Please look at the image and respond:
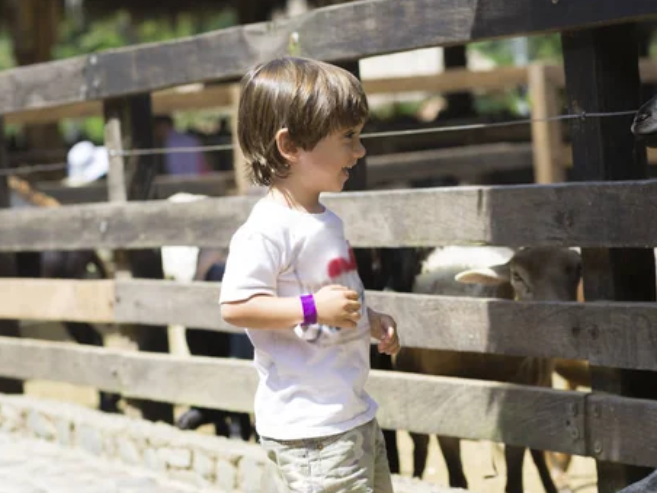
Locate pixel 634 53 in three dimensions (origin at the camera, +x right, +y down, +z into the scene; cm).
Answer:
(105, -66, 812)

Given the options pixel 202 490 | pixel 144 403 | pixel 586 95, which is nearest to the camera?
pixel 586 95

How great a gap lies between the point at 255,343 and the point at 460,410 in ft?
9.30

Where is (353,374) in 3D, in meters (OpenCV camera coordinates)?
(0.07, 0.35, 6.41)

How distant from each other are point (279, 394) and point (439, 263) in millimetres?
5866

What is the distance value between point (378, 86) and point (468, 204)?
576 inches

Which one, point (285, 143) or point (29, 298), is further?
point (29, 298)

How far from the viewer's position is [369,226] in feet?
31.9

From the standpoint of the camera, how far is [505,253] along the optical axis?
40.5 ft

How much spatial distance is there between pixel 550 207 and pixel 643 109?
3.21ft

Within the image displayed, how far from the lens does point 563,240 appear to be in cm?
831

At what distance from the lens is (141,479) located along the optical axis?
11083 mm

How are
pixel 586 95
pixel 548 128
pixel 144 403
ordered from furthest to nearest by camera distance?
pixel 548 128 → pixel 144 403 → pixel 586 95

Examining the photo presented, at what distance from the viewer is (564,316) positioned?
27.5 ft

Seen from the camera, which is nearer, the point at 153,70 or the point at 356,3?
the point at 356,3

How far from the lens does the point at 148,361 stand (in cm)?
1200

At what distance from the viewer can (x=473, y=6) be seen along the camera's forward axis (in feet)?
28.4

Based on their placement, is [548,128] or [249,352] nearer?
[249,352]

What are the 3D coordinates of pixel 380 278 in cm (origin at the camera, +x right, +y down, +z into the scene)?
(25, 16, 1168)

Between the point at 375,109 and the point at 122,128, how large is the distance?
157 ft

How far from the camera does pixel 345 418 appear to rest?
6.35 m

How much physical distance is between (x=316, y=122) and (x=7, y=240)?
7.69m

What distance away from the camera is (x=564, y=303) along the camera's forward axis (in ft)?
27.5
